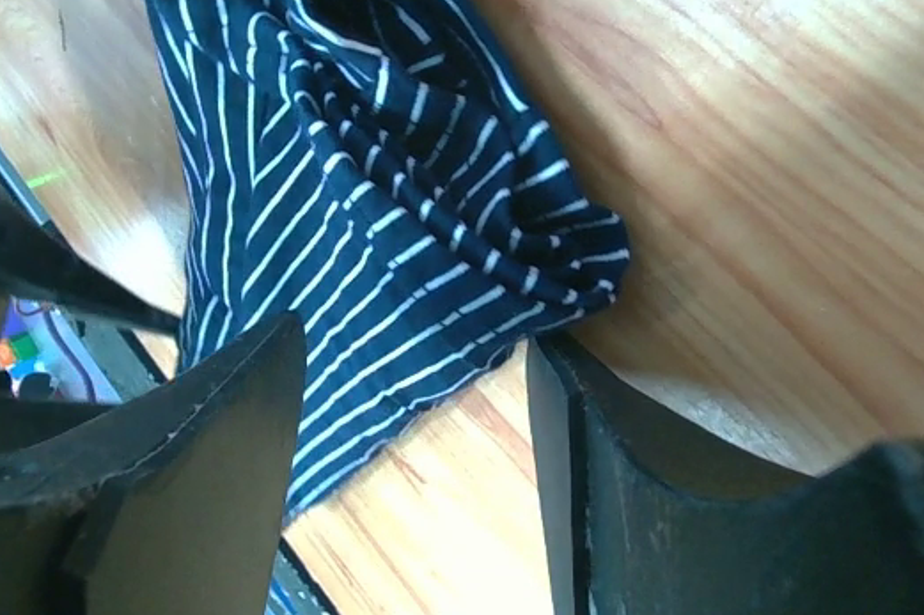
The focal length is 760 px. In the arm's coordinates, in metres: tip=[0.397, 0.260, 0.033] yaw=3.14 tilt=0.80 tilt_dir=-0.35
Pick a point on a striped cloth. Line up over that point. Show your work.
Striped cloth: at (398, 220)
Spot straight below the gripper: (414, 330)
Gap right in the image ≈ 0.001 m
Gap up in the image ≈ 0.028 m
Image right, in the arm's axes = (cos(yaw), sin(yaw)) = (cos(3.14), sin(3.14)) = (-1.000, 0.002)
Image up, in the arm's axes = (-sin(yaw), cos(yaw)) = (-0.002, -1.000)
Move = gap right × image right + gap up × image up = 0.001 × (-1.000, 0.002) + 0.028 × (-0.002, -1.000) = (-0.001, -0.028) m
New position = tip + move = (0.397, 0.260) + (-0.001, -0.028) = (0.396, 0.232) m
Length of the move = √((-0.001)² + (-0.028)²) = 0.028 m
Lined up before the move (within 0.02 m)? 0.028 ≥ 0.02, so no
